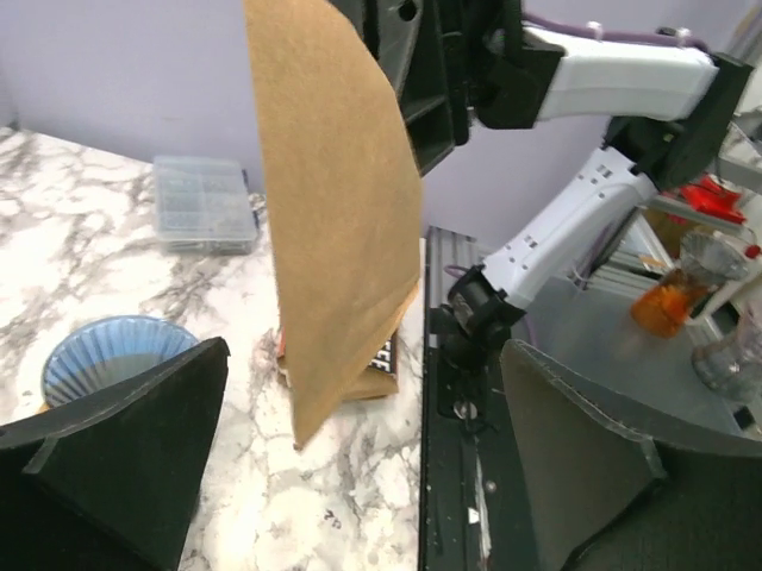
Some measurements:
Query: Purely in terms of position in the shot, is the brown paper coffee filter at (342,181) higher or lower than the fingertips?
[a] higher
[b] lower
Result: a
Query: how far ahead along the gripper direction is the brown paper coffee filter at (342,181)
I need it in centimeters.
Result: 2.2 centimeters
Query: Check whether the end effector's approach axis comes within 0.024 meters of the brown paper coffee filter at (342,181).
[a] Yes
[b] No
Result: b
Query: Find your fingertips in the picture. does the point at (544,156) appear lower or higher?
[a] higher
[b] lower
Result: a
